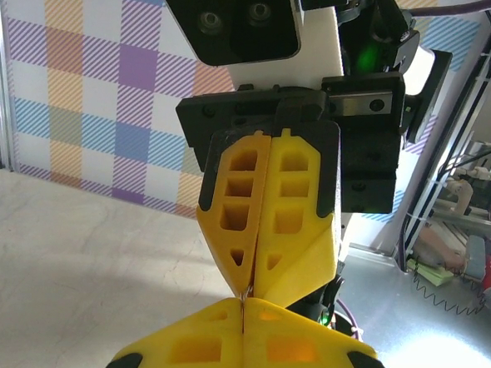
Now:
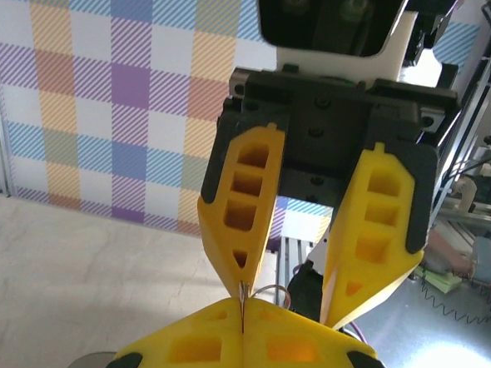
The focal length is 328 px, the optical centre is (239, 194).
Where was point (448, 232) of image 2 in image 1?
[443, 232]
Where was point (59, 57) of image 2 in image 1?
[69, 36]
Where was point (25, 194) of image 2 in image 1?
[27, 171]
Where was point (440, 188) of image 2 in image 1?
[436, 182]
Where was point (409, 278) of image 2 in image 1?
[402, 270]
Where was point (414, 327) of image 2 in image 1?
[404, 314]
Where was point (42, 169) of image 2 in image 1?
[46, 146]
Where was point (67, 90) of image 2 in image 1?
[75, 69]
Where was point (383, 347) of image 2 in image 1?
[373, 330]
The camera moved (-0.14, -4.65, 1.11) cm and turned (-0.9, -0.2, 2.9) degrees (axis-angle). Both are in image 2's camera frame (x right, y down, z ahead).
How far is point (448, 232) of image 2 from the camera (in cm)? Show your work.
In image 1: (443, 232)
Lens distortion: small
With the camera's turn undone = (443, 232) rotated by (0.9, 0.2, -2.9) degrees = (446, 216)
Disparity in y = 216 − 232 = -16 px
Pixels from centre = 216 − 194 = 22 px
Depth = (focal length × move down − pixels from centre × move ahead) / disparity = (328 × (-4.65) − 22 × 1.11) / (-16) = (-1525.2 − 24.42) / (-16) = -1549.62 / (-16) = 96.9 cm
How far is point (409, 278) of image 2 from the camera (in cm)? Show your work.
In image 1: (402, 270)
Lens distortion: small
With the camera's turn undone = (402, 270) rotated by (0.9, 0.2, -2.9) degrees = (406, 256)
Disparity in y = 256 − 278 = -22 px
Pixels from centre = 256 − 194 = 62 px
Depth = (focal length × move down − pixels from centre × move ahead) / disparity = (328 × (-4.65) − 62 × 1.11) / (-22) = (-1525.2 − 68.82) / (-22) = -1594.02 / (-22) = 72.5 cm
